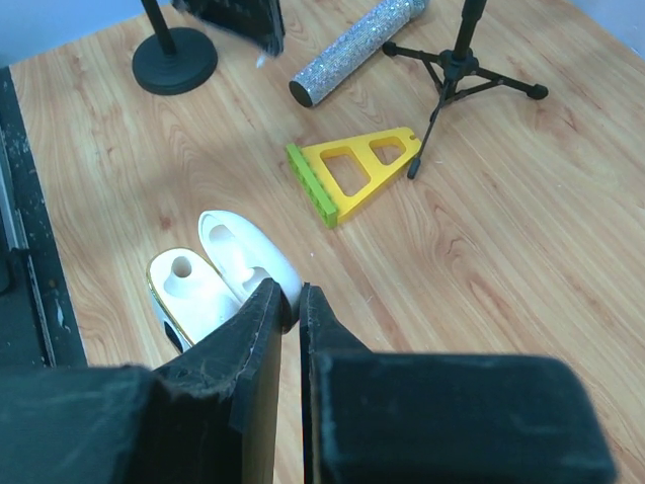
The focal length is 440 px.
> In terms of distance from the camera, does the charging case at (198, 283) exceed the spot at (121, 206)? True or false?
false
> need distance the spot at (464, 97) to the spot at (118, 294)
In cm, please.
43.2 cm
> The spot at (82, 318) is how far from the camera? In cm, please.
41.9 cm
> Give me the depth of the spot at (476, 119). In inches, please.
19.7 in
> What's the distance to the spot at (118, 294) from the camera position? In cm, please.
42.8 cm
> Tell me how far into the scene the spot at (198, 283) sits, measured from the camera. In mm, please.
146 mm
